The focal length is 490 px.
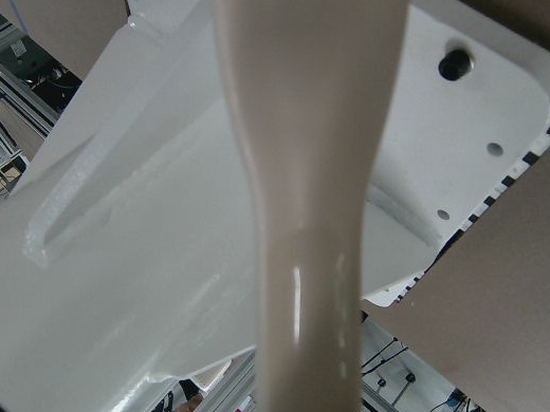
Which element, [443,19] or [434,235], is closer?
[443,19]

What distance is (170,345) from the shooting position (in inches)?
9.12

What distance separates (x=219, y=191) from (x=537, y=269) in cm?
17.0

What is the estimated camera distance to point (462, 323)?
0.351 m

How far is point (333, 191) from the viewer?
0.654ft

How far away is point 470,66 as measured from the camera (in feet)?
0.596

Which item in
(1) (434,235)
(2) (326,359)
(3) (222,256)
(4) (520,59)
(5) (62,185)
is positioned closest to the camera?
(2) (326,359)

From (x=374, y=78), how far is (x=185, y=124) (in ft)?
0.287

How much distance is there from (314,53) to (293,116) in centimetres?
2.4

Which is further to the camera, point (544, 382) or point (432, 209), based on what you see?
point (544, 382)

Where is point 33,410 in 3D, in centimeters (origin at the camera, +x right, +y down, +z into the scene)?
(-9.7, 8.2, 19.2)

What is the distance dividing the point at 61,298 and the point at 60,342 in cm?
1.8

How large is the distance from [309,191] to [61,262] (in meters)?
0.107

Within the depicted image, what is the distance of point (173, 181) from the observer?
8.92 inches

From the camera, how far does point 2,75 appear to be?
1317 millimetres

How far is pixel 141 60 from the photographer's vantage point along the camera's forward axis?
0.324 m

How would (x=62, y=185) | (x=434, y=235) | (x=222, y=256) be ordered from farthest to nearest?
(x=434, y=235), (x=222, y=256), (x=62, y=185)

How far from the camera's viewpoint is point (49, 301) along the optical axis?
199 mm

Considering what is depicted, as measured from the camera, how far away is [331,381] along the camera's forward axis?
125 millimetres

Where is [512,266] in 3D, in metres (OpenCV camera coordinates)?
(0.129, 0.033, 0.271)

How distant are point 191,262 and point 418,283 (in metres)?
0.190

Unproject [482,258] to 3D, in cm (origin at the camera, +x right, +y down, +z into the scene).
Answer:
(11.8, 3.0, 28.4)
